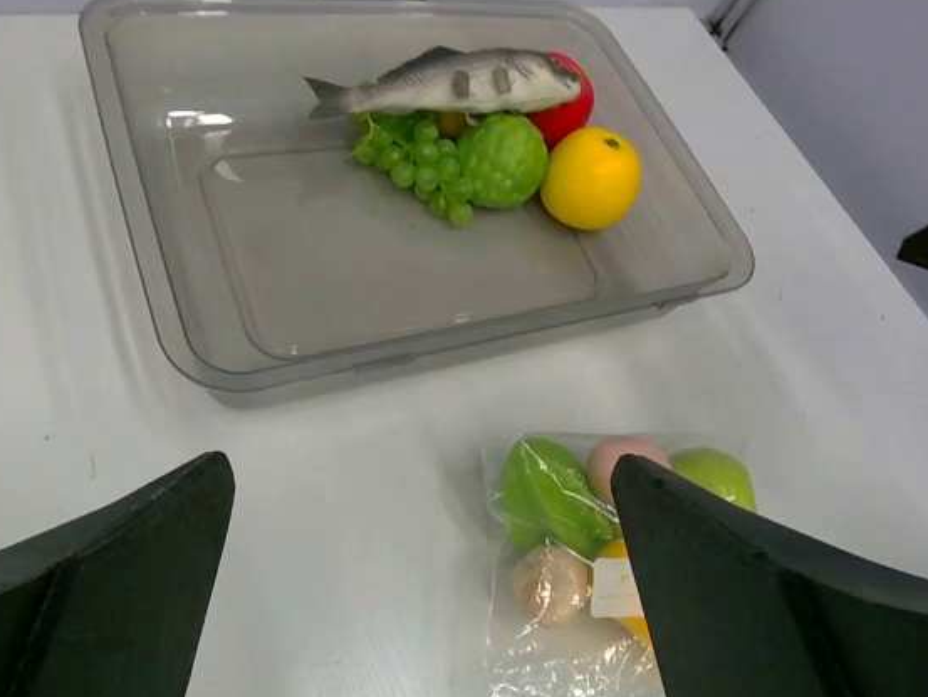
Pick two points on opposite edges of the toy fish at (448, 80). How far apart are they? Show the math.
True span ≈ 21.2 cm
Edges: (309, 85), (579, 77)
Span in the image = √((579 - 309)² + (85 - 77)²) = 270 px
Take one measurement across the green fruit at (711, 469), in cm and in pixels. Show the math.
True span ≈ 5.0 cm
Edges: (678, 452), (751, 489)
Span in the image = √((751 - 678)² + (489 - 452)²) = 82 px
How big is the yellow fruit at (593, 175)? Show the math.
True span ≈ 7.8 cm
Edges: (576, 227), (608, 131)
Span in the image = √((608 - 576)² + (227 - 131)²) = 101 px
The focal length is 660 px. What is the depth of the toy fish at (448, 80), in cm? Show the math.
Distance from the camera = focal length · true span / span in the image = 660 · 21.2 / 270 = 51.8 cm
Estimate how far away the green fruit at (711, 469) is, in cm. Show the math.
Distance from the camera = focal length · true span / span in the image = 660 · 5.0 / 82 = 40.2 cm
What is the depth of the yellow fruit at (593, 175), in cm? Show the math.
Distance from the camera = focal length · true span / span in the image = 660 · 7.8 / 101 = 51.0 cm
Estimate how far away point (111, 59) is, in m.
0.408
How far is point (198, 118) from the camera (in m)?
0.497
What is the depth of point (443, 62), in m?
0.495
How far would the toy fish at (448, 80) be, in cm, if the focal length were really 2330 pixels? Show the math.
Distance from the camera = focal length · true span / span in the image = 2330 · 21.2 / 270 = 182.9 cm
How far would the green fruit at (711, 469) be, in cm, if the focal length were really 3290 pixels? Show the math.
Distance from the camera = focal length · true span / span in the image = 3290 · 5.0 / 82 = 200.6 cm
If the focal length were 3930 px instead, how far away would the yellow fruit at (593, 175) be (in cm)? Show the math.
Distance from the camera = focal length · true span / span in the image = 3930 · 7.8 / 101 = 303.5 cm
